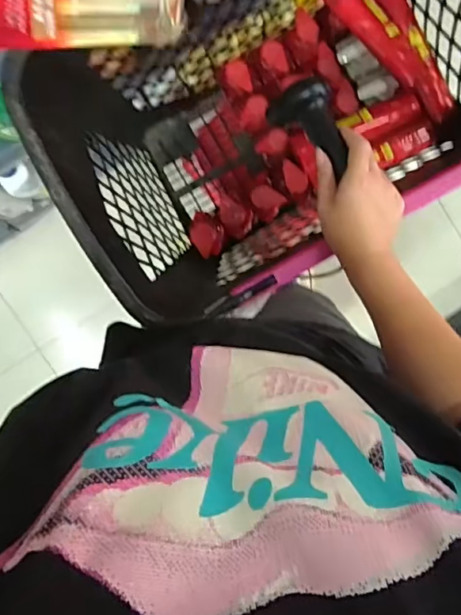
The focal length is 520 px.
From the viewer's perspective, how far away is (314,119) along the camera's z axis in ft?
1.856

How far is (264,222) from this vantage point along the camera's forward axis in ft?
2.861

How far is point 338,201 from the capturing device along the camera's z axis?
20.94 inches

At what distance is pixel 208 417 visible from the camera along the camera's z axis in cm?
36.8

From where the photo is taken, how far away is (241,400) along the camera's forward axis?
375 millimetres

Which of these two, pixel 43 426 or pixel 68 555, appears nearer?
pixel 68 555

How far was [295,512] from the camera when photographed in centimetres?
27.8

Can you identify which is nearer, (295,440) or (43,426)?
(295,440)

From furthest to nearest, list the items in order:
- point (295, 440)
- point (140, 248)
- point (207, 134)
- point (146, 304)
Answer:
point (207, 134) → point (140, 248) → point (146, 304) → point (295, 440)

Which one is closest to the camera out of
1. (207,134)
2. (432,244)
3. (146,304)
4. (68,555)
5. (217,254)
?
(68,555)

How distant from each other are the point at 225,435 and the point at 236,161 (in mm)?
754

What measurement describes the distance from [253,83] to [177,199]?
11.39 inches

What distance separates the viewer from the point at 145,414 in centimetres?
35.7

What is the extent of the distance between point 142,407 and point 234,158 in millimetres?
717

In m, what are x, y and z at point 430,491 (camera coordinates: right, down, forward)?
(0.112, 0.101, 0.292)

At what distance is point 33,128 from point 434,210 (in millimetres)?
1217

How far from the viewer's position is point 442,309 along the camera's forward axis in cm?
149.6

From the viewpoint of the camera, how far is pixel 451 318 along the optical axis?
1.367 metres

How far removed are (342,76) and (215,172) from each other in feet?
1.102

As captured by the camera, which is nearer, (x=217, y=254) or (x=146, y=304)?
(x=146, y=304)

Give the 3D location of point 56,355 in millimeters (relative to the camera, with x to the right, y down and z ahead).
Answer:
(-508, 134, 1597)

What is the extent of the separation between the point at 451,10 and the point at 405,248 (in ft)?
3.134

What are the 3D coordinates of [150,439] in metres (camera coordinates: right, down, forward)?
(-0.048, 0.079, 0.332)
